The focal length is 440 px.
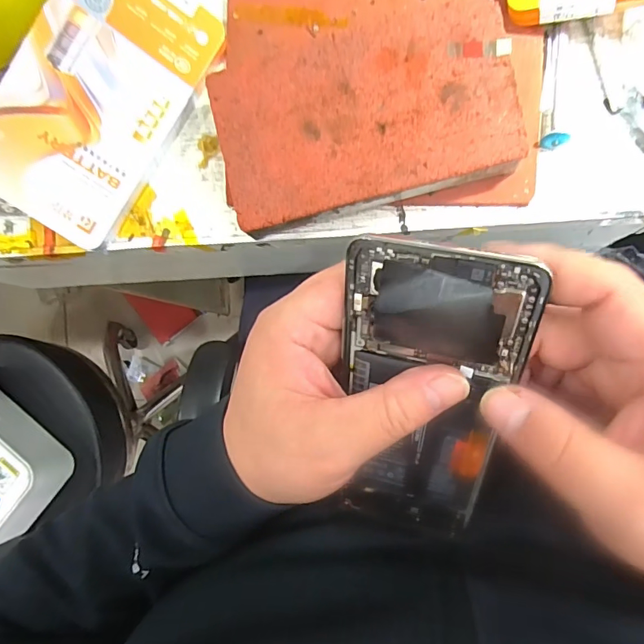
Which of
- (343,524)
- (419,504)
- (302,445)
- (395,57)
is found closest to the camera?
(302,445)

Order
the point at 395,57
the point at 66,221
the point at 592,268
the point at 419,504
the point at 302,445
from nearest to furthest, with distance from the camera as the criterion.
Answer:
the point at 592,268 → the point at 302,445 → the point at 419,504 → the point at 395,57 → the point at 66,221

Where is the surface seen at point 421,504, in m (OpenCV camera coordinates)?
(0.054, 0.099, 0.221)

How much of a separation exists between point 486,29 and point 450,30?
2.1 centimetres

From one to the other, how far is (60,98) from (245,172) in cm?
12.5

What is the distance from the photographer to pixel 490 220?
0.288 metres

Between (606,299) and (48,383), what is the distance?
2.344ft

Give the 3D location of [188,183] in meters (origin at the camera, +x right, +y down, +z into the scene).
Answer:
(-0.089, -0.091, 0.325)

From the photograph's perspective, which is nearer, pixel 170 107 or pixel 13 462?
pixel 170 107

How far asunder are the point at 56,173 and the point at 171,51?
4.19 inches

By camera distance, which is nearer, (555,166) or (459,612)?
(459,612)

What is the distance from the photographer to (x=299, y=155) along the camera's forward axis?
0.282 meters

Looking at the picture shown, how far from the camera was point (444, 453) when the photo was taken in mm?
198

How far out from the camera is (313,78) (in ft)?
0.926

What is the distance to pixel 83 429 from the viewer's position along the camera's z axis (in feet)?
2.075

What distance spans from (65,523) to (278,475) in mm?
166

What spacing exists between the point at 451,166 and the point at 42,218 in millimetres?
261

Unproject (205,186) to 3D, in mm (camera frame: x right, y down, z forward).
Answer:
(-77, -89, 324)

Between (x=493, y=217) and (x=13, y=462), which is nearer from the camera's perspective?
(x=493, y=217)

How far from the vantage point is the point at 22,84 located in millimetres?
306

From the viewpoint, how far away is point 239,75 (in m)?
0.291

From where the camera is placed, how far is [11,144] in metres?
0.305

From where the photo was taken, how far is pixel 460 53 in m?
0.267
